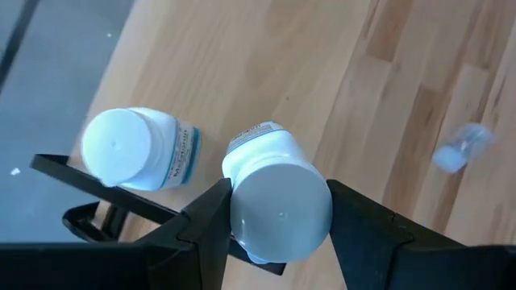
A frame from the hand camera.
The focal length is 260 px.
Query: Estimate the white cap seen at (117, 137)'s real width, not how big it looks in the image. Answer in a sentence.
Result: For the white cap seen at (117, 137), the width is 4.0 cm.
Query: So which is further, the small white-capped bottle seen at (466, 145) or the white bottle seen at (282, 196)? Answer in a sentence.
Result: In this photo, of the small white-capped bottle seen at (466, 145) and the white bottle seen at (282, 196), the more distant one is the small white-capped bottle.
